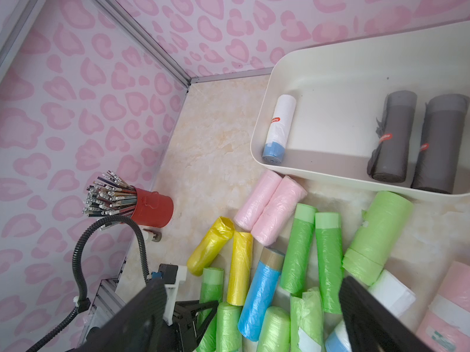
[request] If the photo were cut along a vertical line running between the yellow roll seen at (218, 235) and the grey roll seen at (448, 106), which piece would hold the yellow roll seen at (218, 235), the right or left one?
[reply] left
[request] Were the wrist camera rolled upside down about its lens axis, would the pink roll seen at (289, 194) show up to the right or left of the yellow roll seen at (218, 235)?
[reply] left
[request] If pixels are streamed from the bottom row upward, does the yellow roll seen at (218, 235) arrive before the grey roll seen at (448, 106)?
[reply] yes
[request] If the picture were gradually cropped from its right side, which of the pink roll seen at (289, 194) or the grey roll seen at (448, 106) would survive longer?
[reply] the pink roll
